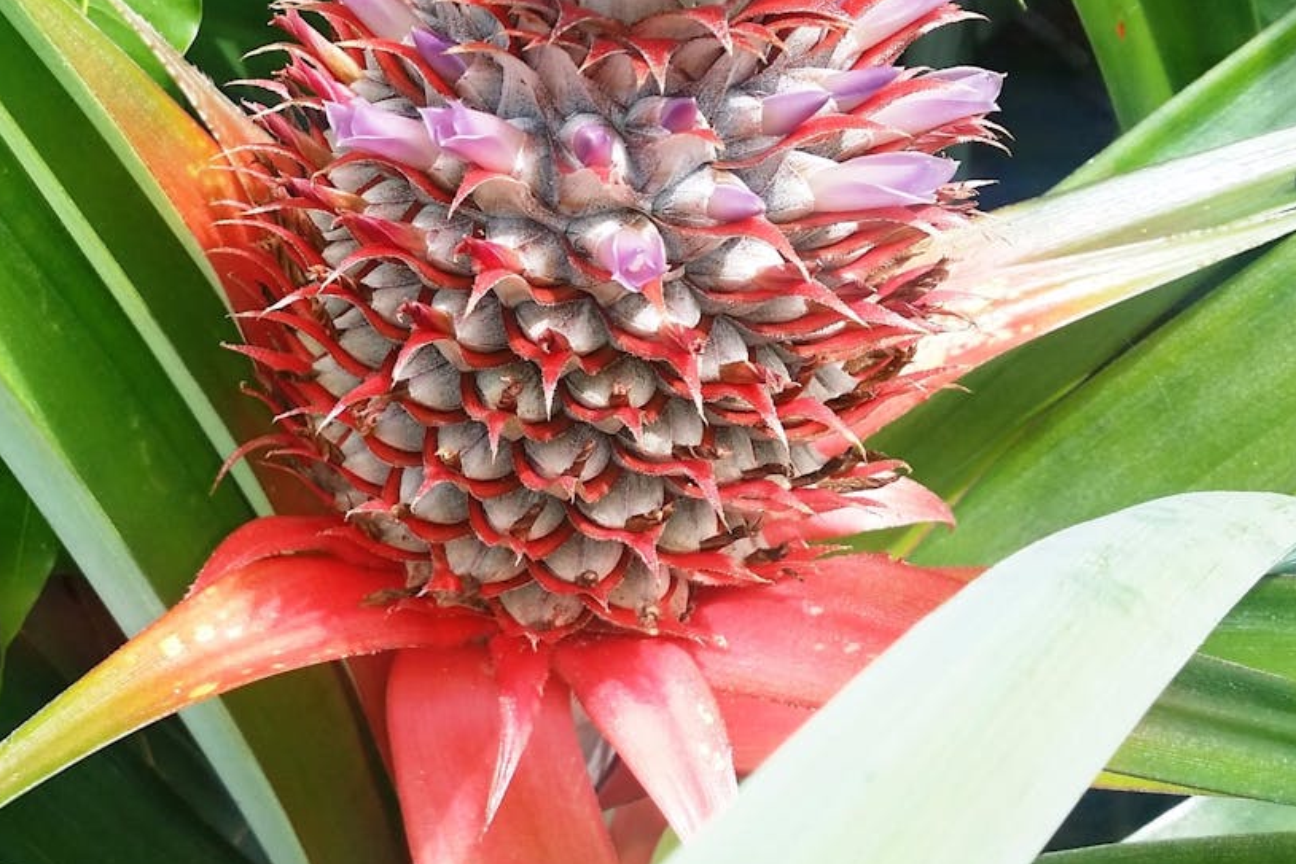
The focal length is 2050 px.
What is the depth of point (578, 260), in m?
0.233
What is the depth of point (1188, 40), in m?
0.330
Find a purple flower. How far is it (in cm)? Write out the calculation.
Pixel: (876, 180)
Opposite edges: (808, 183), (954, 174)
Size in the image = √((954 - 808)² + (183 - 174)²) = 146 px
Physical size ≈ 1.7 cm
Distance = focal length · physical size / size in the image = 2050 · 1.7 / 146 = 23.9 cm
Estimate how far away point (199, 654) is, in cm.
23.0
